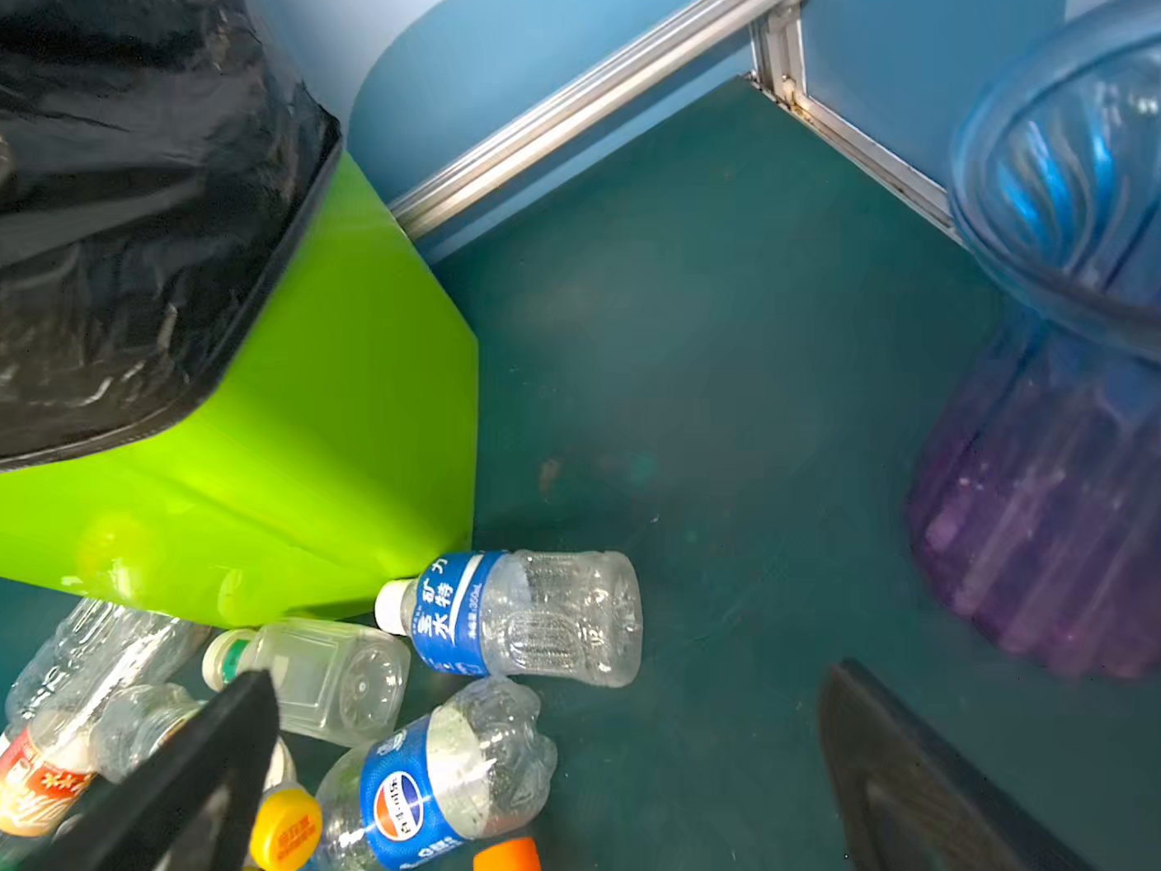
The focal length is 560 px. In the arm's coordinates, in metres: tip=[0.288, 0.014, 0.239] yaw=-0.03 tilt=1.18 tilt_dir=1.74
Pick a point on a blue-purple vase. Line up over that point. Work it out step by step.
Blue-purple vase: pixel (1105, 481)
Going straight down, the gripper lands at: (742, 787)
Offset right in the picture: about 0.128 m
Offset up in the picture: about 0.050 m
Picture right, in the arm's axes = (cos(yaw), sin(yaw)) = (cos(-0.03), sin(-0.03)) = (1.000, -0.030)
Picture up, in the arm's axes = (-sin(yaw), cos(yaw)) = (0.030, 1.000)
Move = offset right * picture right + offset up * picture up = 0.128 * (1.000, -0.030) + 0.050 * (0.030, 1.000) = (0.130, 0.046) m
New position = tip + move = (0.288, 0.014) + (0.130, 0.046) = (0.418, 0.060) m
Distance to move = sqrt(0.130^2 + 0.046^2) = 0.138 m
Lined up before moving (within 0.02 m)? 0.138 >= 0.02, so no
